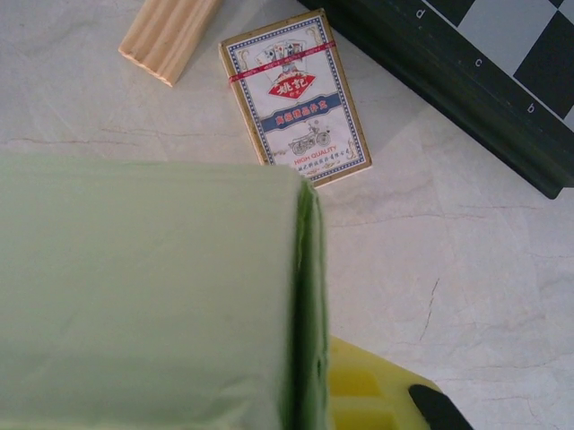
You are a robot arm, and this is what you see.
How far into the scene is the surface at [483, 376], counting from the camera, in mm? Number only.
255

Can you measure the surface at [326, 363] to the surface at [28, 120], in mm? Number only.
202

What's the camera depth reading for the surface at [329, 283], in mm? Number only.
226

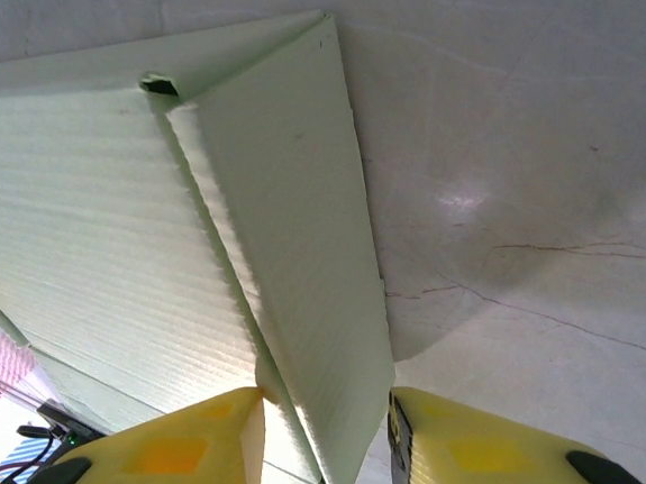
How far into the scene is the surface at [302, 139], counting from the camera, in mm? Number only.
75

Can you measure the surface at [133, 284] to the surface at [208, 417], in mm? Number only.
37

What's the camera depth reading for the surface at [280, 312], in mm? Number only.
78

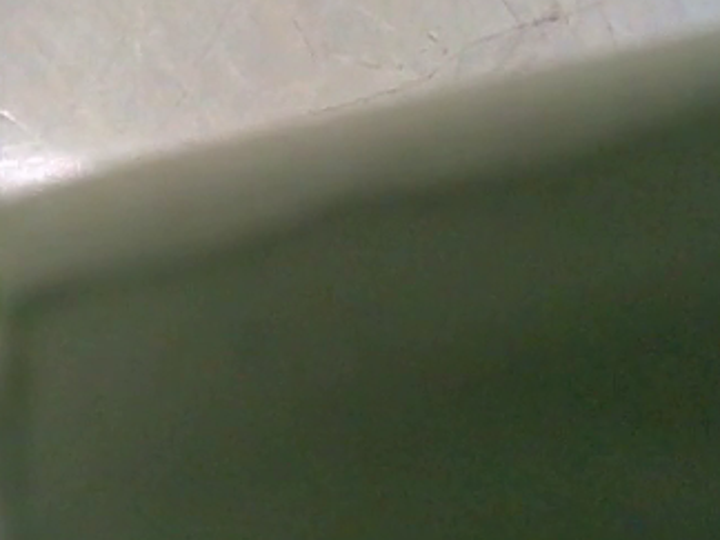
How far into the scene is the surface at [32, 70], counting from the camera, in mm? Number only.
181

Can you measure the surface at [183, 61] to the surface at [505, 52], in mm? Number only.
87

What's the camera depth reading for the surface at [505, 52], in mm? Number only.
231

